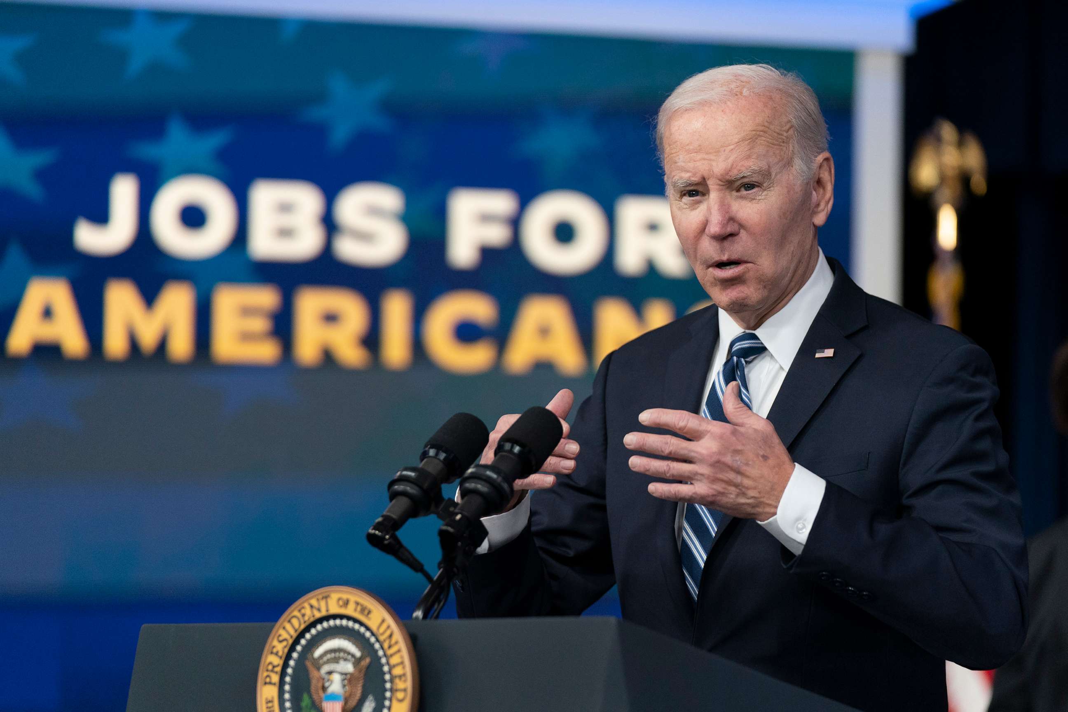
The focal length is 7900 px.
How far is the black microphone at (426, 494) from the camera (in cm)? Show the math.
Edges: (475, 415), (372, 546)
Actual size across the line of sight ~ 17.4 cm
Size in the image = sqrt((475 - 372)**2 + (546 - 415)**2) = 167 px
Distance = focal length * actual size / size in the image = 7900 * 17.4 / 167 = 823.1 cm
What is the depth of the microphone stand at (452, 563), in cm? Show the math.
Edges: (449, 499), (418, 619)
Actual size across the line of sight ~ 13.0 cm
Size in the image = sqrt((449 - 418)**2 + (619 - 499)**2) = 124 px
Distance = focal length * actual size / size in the image = 7900 * 13.0 / 124 = 828.2 cm
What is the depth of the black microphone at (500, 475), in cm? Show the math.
Edges: (557, 416), (443, 560)
Actual size across the line of sight ~ 19.1 cm
Size in the image = sqrt((557 - 443)**2 + (560 - 416)**2) = 184 px
Distance = focal length * actual size / size in the image = 7900 * 19.1 / 184 = 820.1 cm
